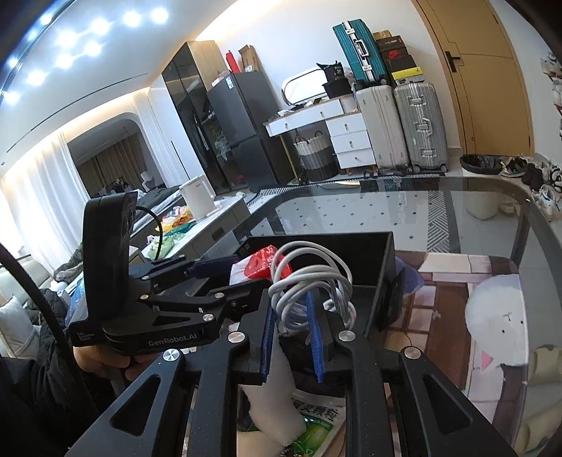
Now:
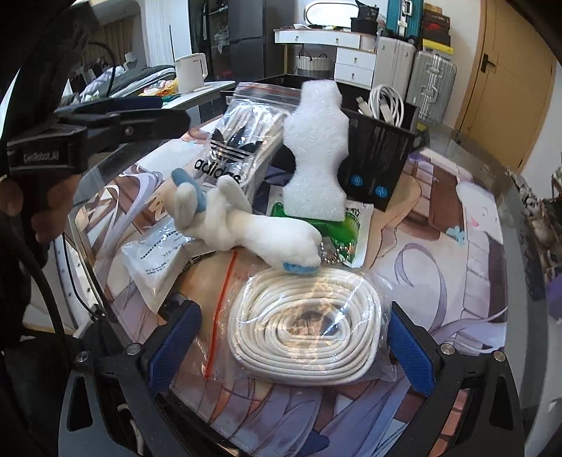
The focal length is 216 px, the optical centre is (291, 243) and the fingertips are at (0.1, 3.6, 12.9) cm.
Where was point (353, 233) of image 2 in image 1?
[315, 442]
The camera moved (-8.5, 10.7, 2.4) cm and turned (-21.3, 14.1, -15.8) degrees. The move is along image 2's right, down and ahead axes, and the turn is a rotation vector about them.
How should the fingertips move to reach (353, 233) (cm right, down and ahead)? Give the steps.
Same point in image 1: (315, 442)
Lens distortion: large, but it mostly cancels out here
Without the rotation = (315, 442) rotated by (21.3, -14.1, 15.8) degrees = (227, 324)
Disparity in x = 227 - 353 = -126 px
Pixels from centre = 227 - 291 = -64 px
Depth = (focal length × move right - pixels from centre × move ahead) / disparity = (216 × (-8.5) - (-64) × 2.4) / (-126) = (-1836 - (-153.6)) / (-126) = -1682.4 / (-126) = 13.4 cm
Right of the camera ≈ 4.0 cm
Down from the camera ≈ -0.6 cm
Offset = (right, down, depth) - fingertips = (4.0, -0.6, 13.4) - (0.1, 3.6, 12.9) = (3.9, -4.2, 0.5) cm
Between the fingers? no
